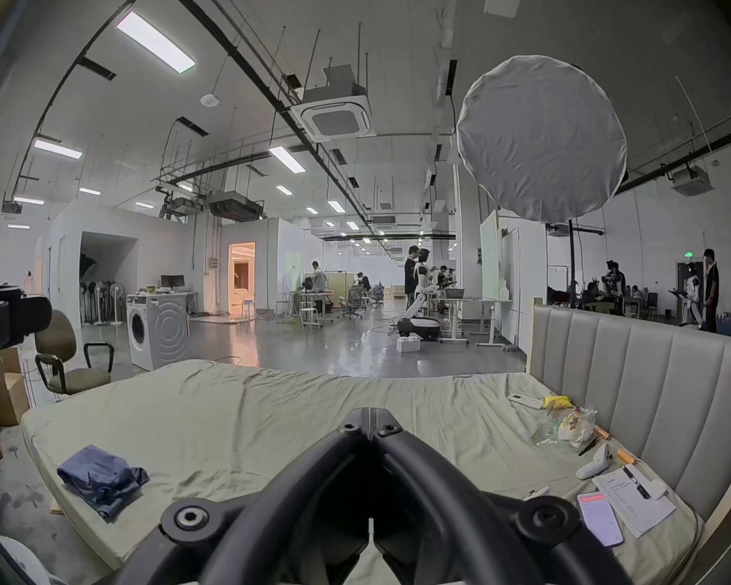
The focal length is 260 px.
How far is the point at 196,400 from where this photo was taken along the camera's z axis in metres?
0.82

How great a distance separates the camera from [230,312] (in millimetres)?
7287

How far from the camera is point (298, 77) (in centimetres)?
411.2

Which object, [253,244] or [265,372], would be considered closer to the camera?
[265,372]

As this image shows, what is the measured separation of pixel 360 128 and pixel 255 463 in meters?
4.07

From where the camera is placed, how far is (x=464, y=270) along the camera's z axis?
576.6 cm

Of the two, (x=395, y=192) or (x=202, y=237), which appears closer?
(x=202, y=237)

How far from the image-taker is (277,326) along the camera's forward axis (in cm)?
573.6

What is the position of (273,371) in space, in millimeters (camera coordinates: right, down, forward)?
(-480, 411, 1256)

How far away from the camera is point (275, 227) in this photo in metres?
7.41

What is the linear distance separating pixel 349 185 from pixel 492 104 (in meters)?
8.06

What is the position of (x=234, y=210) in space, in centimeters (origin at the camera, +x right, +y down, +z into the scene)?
(-383.6, -241.0, 675.6)

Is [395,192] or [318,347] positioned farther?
[395,192]

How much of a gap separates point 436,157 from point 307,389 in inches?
298.80

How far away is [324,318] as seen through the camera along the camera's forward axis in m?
6.20

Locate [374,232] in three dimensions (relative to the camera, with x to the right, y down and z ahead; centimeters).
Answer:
(28.1, -186.3, 792.4)

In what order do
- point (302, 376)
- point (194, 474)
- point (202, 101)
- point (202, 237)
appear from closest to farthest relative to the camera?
point (194, 474)
point (302, 376)
point (202, 101)
point (202, 237)

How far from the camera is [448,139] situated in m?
6.13

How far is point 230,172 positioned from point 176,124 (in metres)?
2.40

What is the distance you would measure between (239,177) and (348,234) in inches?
153.16

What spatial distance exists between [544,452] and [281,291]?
752.6 cm

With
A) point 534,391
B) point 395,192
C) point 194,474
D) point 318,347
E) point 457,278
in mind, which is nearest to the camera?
point 194,474

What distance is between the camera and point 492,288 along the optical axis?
12.811ft
